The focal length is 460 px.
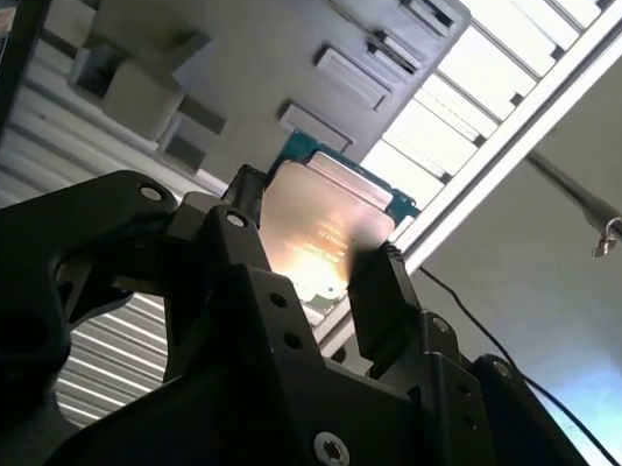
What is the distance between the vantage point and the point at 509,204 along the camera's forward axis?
1.340 m

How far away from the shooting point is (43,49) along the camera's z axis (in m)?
0.330

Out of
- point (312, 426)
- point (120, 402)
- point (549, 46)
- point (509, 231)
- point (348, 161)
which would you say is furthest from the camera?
point (509, 231)

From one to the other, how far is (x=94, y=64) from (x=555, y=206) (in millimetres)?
1346

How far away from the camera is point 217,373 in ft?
0.250

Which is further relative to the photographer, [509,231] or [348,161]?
[509,231]

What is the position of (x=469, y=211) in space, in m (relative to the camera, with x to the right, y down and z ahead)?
(0.140, -0.019, 0.407)

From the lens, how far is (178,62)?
0.792 feet

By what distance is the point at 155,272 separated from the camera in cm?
10.3

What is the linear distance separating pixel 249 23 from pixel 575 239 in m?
1.389

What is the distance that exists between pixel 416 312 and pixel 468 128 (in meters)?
0.285

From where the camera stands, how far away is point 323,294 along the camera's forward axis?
15.6 centimetres

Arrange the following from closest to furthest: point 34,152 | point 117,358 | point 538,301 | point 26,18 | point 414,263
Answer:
point 26,18 → point 34,152 → point 414,263 → point 117,358 → point 538,301

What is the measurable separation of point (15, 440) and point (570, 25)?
15.65 inches

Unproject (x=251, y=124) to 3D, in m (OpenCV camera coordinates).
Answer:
(-0.046, -0.084, 0.356)

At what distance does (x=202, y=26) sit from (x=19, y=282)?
296 millimetres

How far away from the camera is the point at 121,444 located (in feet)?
0.190

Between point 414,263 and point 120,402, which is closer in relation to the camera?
point 414,263

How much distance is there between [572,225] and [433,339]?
147.9 centimetres

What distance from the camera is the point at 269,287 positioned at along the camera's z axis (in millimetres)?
88

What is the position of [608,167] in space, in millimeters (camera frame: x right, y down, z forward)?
(826, -182, 1287)

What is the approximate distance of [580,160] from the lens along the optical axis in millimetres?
1274

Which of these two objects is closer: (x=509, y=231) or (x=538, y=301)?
(x=509, y=231)
